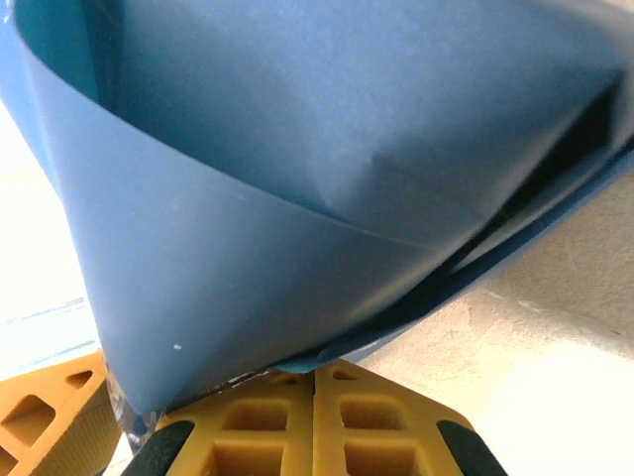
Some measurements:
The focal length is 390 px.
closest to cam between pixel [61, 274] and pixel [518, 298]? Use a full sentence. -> Out of pixel [61, 274] and pixel [518, 298], closest to the camera is pixel [518, 298].
